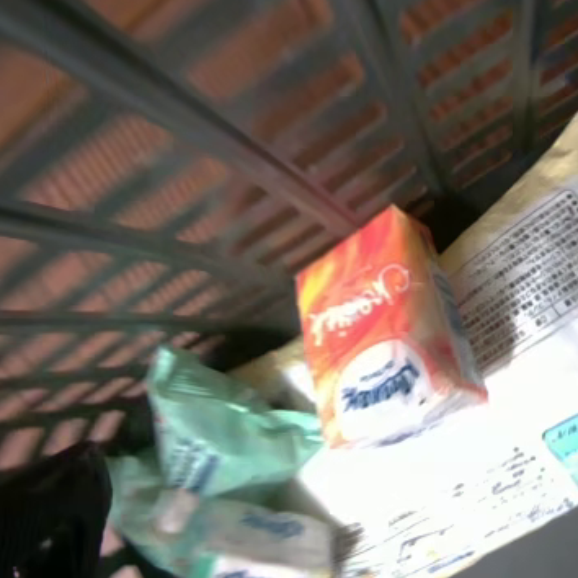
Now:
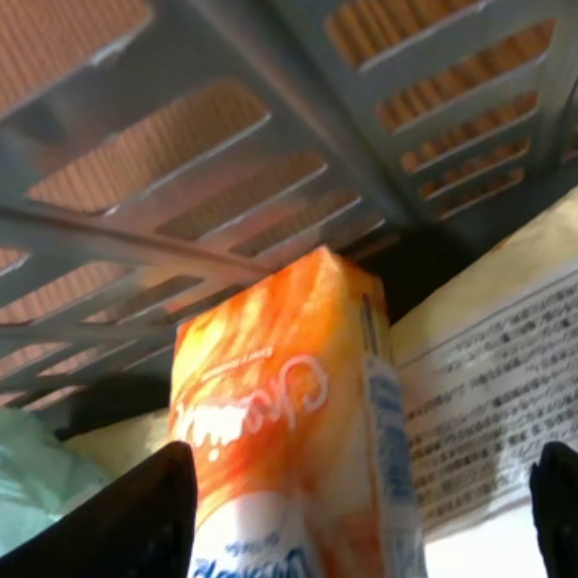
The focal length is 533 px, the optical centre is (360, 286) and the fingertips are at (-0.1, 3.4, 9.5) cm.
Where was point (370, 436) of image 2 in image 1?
[438, 303]
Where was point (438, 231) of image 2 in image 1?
[458, 198]
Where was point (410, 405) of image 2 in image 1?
[458, 299]
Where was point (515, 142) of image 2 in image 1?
[502, 130]
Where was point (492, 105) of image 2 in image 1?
[481, 108]
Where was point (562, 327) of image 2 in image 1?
[545, 234]
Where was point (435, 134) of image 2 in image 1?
[455, 127]
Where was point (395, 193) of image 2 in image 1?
[435, 167]
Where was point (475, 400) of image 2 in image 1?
[498, 287]
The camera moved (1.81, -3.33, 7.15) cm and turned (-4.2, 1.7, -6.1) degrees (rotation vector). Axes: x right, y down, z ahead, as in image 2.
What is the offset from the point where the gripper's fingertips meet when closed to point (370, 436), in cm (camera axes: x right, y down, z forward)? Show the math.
Match in image 1: (438, 303)
Lens distortion: small
With the camera's turn undone = (438, 303) rotated by (4.2, -1.7, 6.1) degrees = (422, 271)
Shift in y = 271 - 436 = -165 px
Pixels from centre = 271 - 286 = -15 px
Depth = (focal length * move down - pixels from centre * move ahead) / shift = (533 * (-3.33) - (-15) * 7.15) / (-165) = (-1774.89 - (-107.25)) / (-165) = -1667.64 / (-165) = 10.1 cm
Right of the camera = (x - centre x) * depth / focal length = (370 - 360) * 10.1 / 533 = 0.2 cm
Down from the camera = (y - centre y) * depth / focal length = (436 - 286) * 10.1 / 533 = 2.8 cm
From the fingertips = (right, down, depth) - fingertips = (0.2, 2.8, 10.1) - (-0.1, 3.4, 9.5) = (0.3, -0.6, 0.6) cm
Would closing now pinch that exact spot? maybe
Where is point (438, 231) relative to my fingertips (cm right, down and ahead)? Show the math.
Match in image 1: (458, 198)
Lens distortion: small
With the camera's turn undone = (458, 198) rotated by (4.2, -1.7, 6.1) degrees = (454, 168)
Shift in y = 168 - 231 = -63 px
Pixels from centre = 168 - 286 = -118 px
Depth = (focal length * move down - pixels from centre * move ahead) / shift = (533 * (-3.33) - (-118) * 7.15) / (-63) = (-1774.89 - (-843.7)) / (-63) = -931.19 / (-63) = 14.8 cm
Right of the camera = (x - centre x) * depth / focal length = (438 - 360) * 14.8 / 533 = 2.2 cm
Down from the camera = (y - centre y) * depth / focal length = (231 - 286) * 14.8 / 533 = -1.5 cm
From the fingertips = (right, down, depth) - fingertips = (2.2, -1.5, 14.8) - (-0.1, 3.4, 9.5) = (2.3, -4.9, 5.3) cm
Would closing now pinch that exact spot? no
